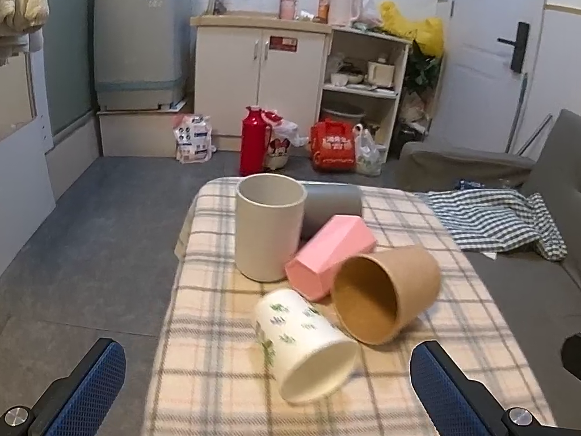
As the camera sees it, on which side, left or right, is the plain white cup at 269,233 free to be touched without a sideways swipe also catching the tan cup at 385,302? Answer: Left
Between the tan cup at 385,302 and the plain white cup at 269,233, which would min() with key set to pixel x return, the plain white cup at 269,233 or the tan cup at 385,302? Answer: The plain white cup
